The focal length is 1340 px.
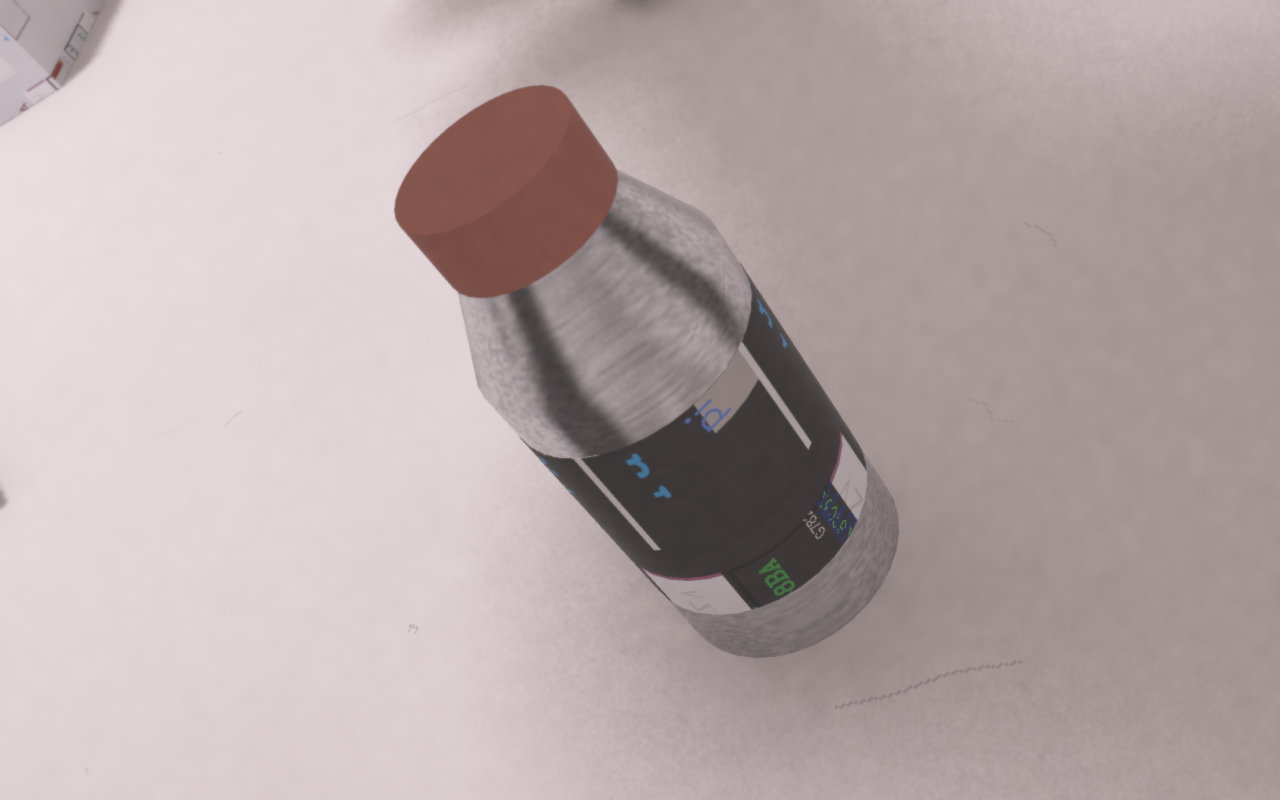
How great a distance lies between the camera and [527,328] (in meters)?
0.191

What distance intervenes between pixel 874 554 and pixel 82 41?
0.681 m

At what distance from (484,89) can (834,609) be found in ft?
0.903

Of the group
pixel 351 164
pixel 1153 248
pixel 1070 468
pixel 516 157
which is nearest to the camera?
pixel 516 157

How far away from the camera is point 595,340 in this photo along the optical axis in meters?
0.190

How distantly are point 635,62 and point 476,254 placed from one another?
241mm

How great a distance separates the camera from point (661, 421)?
0.197 m

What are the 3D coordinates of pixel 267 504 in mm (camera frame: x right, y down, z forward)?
(-99, 28, 355)

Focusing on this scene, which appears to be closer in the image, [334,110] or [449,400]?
[449,400]

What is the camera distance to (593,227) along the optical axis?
18.6 cm

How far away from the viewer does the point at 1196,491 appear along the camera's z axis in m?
0.216

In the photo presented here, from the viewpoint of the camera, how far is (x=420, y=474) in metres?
0.328

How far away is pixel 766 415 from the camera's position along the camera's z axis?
207 millimetres

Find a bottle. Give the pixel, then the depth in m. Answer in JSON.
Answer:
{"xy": [650, 377], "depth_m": 0.192}

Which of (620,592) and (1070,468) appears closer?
(1070,468)

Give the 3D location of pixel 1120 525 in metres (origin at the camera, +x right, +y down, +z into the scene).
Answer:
(0.079, 0.021, 0.219)

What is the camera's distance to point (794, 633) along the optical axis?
0.762 feet

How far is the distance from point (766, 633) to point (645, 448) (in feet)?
0.169
